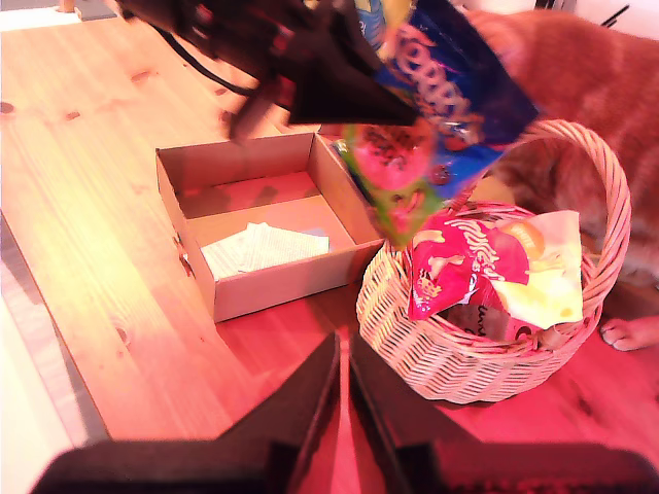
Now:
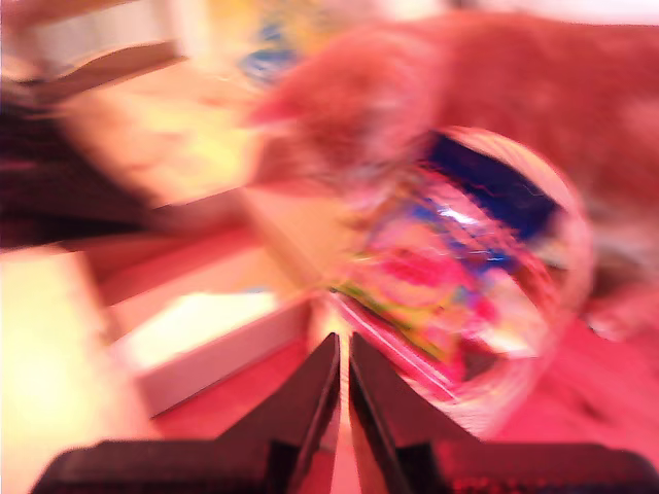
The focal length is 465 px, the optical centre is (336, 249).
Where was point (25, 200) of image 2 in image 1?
moved
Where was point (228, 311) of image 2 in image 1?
[287, 246]
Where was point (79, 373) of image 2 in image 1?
[155, 266]
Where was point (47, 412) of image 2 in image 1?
[125, 290]
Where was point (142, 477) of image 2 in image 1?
on the gripper
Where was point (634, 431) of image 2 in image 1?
[622, 435]
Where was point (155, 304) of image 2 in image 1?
[226, 225]
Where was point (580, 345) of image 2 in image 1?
[592, 352]
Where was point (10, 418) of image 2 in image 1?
[94, 288]
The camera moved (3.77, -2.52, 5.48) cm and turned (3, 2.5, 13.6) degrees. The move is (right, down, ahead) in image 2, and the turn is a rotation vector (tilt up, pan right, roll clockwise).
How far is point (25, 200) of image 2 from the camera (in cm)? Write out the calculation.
In image 1: it moved, so can't triangulate
Estimated depth ≈ 22.6 cm
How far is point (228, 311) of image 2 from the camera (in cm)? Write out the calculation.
In image 1: (287, 246)
Lens distortion: small
Without the rotation = (287, 246) rotated by (-3, -2.5, -13.6) degrees = (270, 284)
Parallax in x = 270 - 228 = 42 px
Pixels from centre = 270 - 336 = -66 px
Depth = (focal length · move right - pixels from centre · move ahead) / parallax = (465 · 3.77 - (-66) · 5.48) / 42 = (1753.05 - (-361.68)) / 42 = 2114.73 / 42 = 50.4 cm
